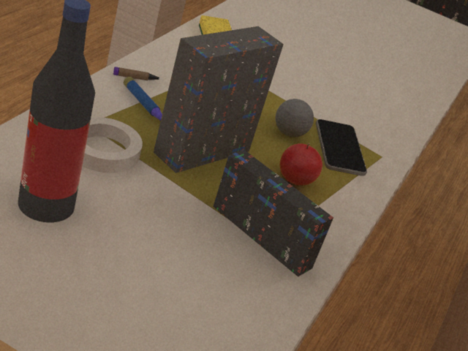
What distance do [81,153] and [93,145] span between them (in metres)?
0.205

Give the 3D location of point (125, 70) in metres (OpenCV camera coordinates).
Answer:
(-0.192, -0.185, 1.415)

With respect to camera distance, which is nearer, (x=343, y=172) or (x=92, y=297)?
(x=92, y=297)

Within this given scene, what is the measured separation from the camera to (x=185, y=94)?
1164 millimetres

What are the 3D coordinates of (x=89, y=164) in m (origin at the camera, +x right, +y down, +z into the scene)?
(-0.212, -0.016, 1.175)

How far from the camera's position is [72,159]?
39.94 inches

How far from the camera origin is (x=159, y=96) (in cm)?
139.9

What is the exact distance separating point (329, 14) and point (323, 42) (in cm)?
16.9

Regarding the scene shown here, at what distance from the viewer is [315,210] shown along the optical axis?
3.516 feet

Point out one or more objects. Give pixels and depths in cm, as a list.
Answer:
- marker [134,74]: 141.8 cm

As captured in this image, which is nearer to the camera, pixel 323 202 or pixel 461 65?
pixel 323 202

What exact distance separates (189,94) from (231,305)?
319mm

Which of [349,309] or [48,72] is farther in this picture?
[349,309]

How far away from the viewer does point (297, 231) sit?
1.079 metres

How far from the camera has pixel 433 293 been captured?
2179 millimetres

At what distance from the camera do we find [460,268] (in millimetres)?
2306

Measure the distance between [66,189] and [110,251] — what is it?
98mm

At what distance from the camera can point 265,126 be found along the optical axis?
1.409 meters
